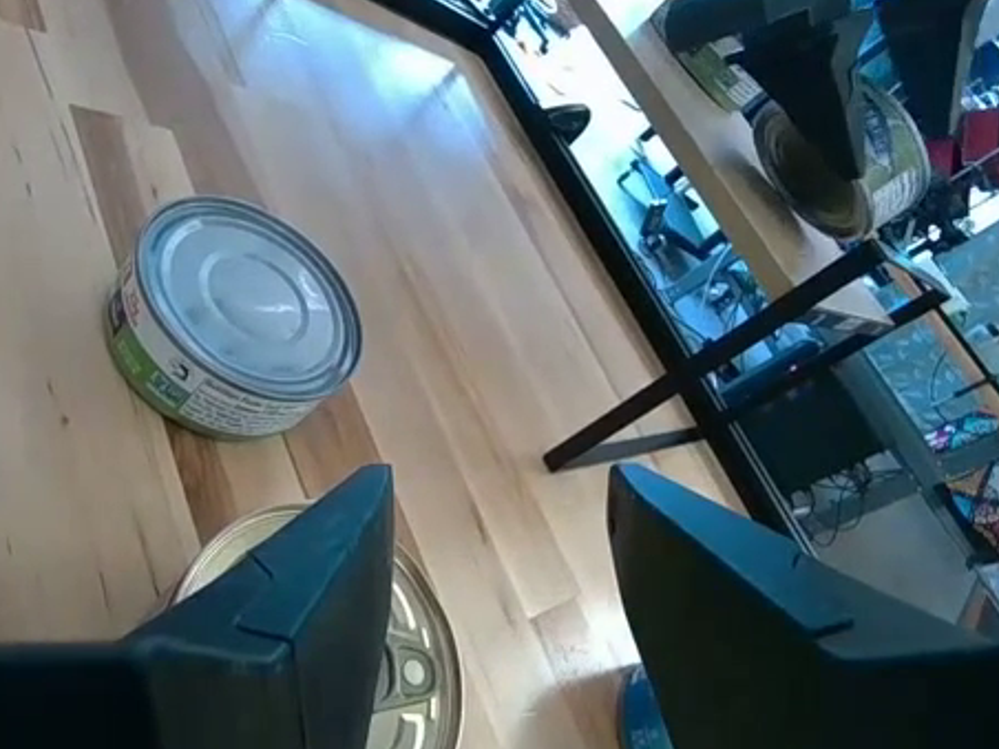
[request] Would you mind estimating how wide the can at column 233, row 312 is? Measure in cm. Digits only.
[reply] 8.0
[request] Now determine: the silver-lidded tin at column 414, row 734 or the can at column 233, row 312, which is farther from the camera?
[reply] can
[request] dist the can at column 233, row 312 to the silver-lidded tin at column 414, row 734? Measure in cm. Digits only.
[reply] 14.0
